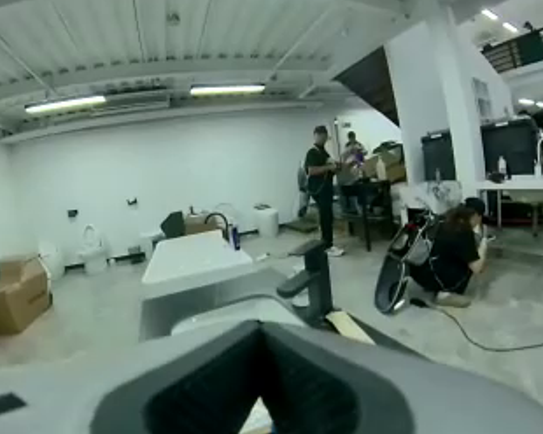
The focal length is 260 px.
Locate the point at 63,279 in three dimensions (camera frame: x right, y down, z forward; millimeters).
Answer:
(-3429, 1091, 3693)

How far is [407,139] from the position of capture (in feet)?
10.016

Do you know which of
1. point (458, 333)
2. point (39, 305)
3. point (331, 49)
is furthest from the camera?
point (331, 49)

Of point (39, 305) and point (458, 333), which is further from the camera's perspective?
point (39, 305)

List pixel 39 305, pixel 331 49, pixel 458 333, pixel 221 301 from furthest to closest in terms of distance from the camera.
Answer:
1. pixel 331 49
2. pixel 39 305
3. pixel 458 333
4. pixel 221 301

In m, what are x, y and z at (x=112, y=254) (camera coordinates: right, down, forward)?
(-2.874, 0.721, 4.387)

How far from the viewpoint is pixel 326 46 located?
3.308 meters

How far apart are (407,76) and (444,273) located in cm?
261.7

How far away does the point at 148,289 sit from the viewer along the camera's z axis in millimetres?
1603

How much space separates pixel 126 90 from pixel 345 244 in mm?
4051

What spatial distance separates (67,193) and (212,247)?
355.7cm

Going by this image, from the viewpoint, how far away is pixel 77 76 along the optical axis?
2.630m

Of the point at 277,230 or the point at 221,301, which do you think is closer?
the point at 221,301

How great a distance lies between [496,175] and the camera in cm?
199.8

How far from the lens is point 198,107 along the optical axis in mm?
4324

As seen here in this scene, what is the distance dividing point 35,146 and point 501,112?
8724 mm

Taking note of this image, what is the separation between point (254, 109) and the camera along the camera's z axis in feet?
15.708

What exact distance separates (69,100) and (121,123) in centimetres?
135.2

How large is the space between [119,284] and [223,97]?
3649mm

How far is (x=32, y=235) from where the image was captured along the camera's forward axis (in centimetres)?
380.2

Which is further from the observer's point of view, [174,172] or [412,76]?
[174,172]

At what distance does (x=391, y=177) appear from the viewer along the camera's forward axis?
10.962 feet

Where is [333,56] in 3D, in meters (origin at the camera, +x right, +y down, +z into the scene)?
(0.964, -2.435, 3.568)
